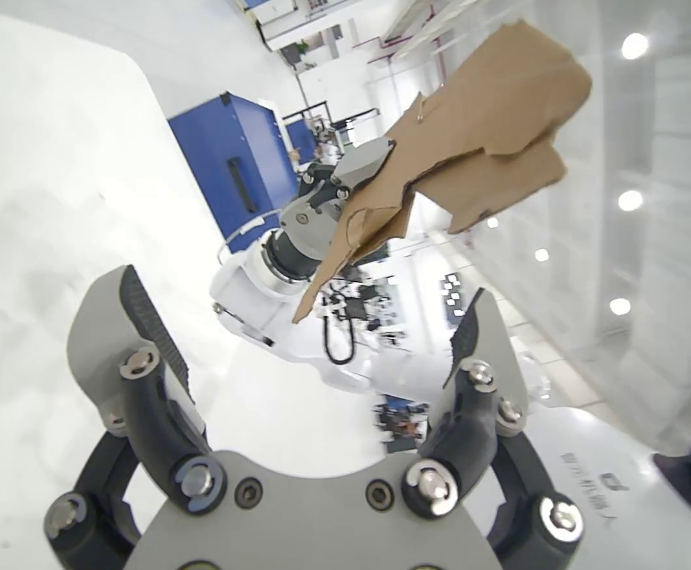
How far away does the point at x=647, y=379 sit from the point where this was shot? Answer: 194.8 inches from the camera.
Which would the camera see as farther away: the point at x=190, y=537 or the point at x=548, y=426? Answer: The more distant is the point at x=548, y=426.
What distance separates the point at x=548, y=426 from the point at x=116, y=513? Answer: Straight line: 18.2 inches.
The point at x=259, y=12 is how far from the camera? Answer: Looks like 193.4 inches.
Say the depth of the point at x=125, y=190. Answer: 16.9 inches.
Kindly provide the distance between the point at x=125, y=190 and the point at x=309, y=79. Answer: Around 312.4 inches, point to point.
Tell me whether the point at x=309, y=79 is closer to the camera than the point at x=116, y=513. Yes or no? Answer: no
